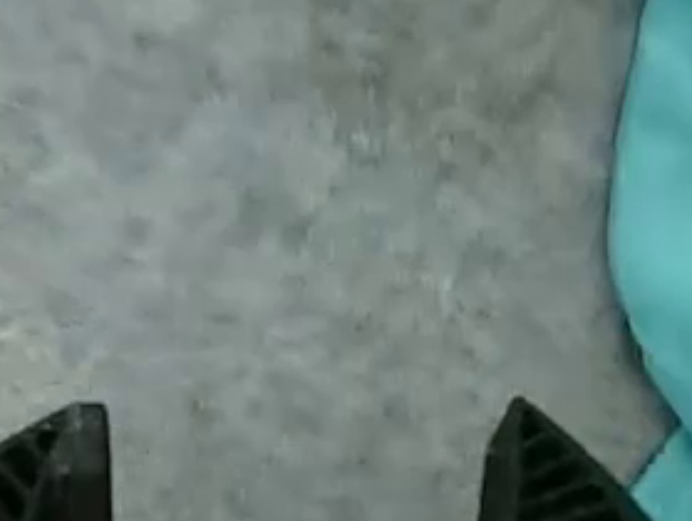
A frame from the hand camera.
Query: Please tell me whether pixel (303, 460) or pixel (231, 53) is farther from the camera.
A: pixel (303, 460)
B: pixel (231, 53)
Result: A: pixel (303, 460)
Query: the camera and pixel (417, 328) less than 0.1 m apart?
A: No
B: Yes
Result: A: No
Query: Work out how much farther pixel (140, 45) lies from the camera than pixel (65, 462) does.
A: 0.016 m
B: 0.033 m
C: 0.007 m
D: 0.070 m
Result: D: 0.070 m
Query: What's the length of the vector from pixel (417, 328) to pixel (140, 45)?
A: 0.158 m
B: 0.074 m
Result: B: 0.074 m
